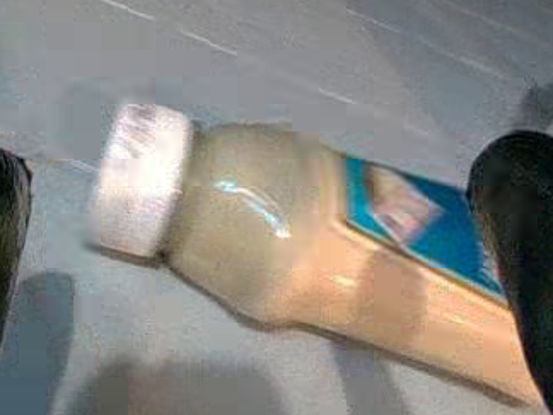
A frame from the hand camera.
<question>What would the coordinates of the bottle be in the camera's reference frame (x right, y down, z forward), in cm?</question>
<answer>[2.2, 2.6, 16.0]</answer>
